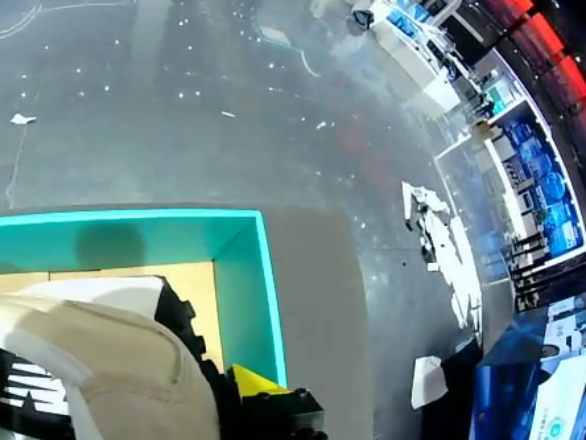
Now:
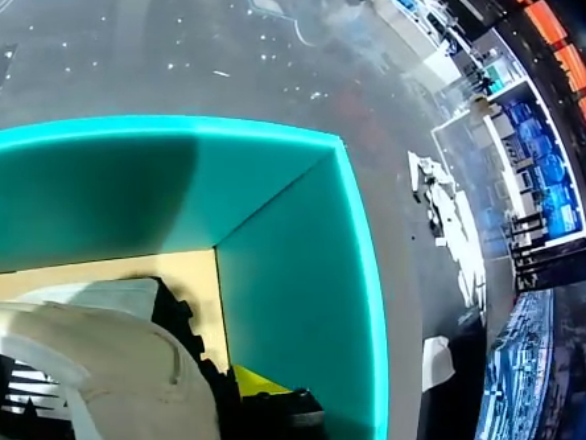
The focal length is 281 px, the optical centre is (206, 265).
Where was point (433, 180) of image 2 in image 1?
[426, 208]
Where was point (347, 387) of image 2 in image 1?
[262, 309]
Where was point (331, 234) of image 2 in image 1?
[255, 248]
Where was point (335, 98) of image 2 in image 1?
[340, 128]
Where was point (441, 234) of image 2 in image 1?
[433, 259]
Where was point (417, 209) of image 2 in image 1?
[409, 236]
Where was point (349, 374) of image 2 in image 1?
[262, 303]
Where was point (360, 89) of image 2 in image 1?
[360, 122]
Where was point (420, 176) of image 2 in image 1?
[413, 205]
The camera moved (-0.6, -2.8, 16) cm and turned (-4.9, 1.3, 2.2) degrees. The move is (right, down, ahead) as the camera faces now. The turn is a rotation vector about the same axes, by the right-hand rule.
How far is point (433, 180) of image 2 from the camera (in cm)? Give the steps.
In image 1: (426, 208)
Lens distortion: too large to triangulate
Depth by eye ≈ 163.2 cm
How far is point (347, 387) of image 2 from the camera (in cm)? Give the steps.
In image 1: (262, 309)
Lens distortion: too large to triangulate
Depth by eye ≈ 8.4 cm
